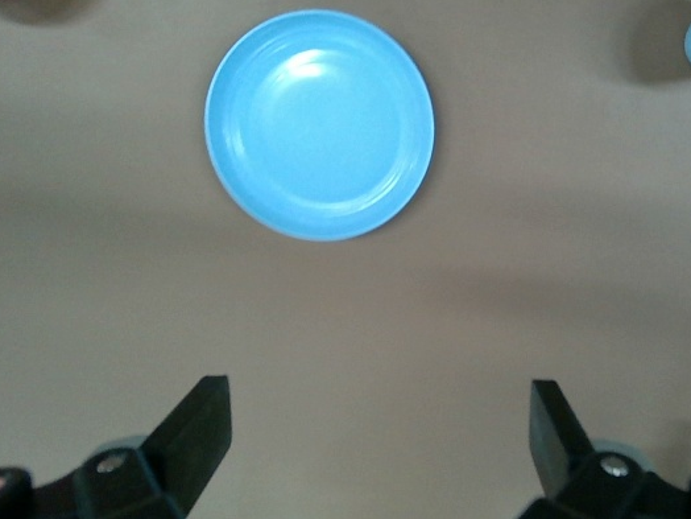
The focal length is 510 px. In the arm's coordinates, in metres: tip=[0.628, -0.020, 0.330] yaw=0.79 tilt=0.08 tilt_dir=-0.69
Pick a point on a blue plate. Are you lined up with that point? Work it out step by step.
Blue plate: pixel (319, 124)
Going straight down, the gripper lands at: (400, 203)
Gap right in the image ≈ -0.073 m
Gap up in the image ≈ 0.072 m
Image right, in the arm's axes = (cos(yaw), sin(yaw)) = (cos(0.79), sin(0.79)) = (0.704, 0.710)
Image up, in the arm's axes = (-sin(yaw), cos(yaw)) = (-0.710, 0.704)
Move = gap right * image right + gap up * image up = -0.073 * (0.704, 0.710) + 0.072 * (-0.710, 0.704) = (-0.103, -0.001) m
Target = tip + move = (0.628, -0.020) + (-0.103, -0.001) = (0.525, -0.021) m
Length of the move = sqrt((-0.103)^2 + (-0.001)^2) = 0.103 m
Lined up (within 0.02 m)? 0.103 >= 0.02, so no
